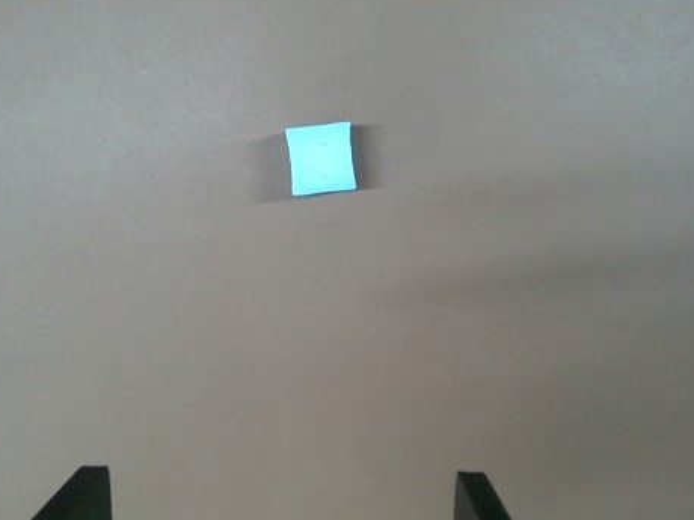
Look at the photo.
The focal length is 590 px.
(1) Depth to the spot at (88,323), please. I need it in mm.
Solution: I'd say 622mm.
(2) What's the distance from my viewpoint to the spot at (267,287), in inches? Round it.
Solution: Close to 24in.
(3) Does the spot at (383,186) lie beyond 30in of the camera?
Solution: Nope.
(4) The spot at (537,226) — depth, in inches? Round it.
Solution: Around 24in.
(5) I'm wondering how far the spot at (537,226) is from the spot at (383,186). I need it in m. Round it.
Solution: Straight line: 0.16m.
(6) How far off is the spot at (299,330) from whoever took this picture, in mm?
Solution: 629mm, roughly.
